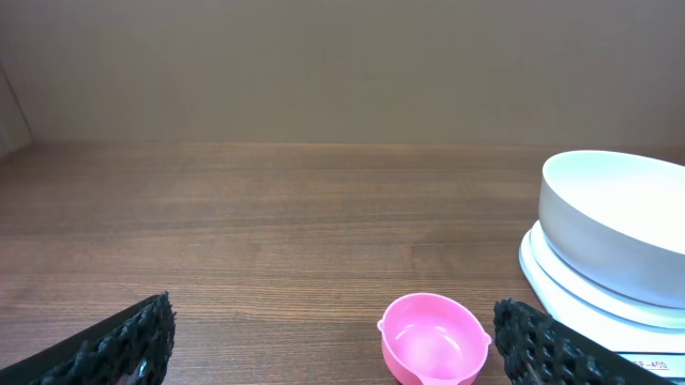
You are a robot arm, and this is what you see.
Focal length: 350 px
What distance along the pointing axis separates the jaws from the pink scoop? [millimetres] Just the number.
120
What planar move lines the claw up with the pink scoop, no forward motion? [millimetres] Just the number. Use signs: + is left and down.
(-72, 146)
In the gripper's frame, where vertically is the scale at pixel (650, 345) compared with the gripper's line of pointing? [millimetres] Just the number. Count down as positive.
140
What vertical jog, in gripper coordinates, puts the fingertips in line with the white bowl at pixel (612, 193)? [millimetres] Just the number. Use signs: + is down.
82
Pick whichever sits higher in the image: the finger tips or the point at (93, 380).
the finger tips
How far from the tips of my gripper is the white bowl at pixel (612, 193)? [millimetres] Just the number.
378
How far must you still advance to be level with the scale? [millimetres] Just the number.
108
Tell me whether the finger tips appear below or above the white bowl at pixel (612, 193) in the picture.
below
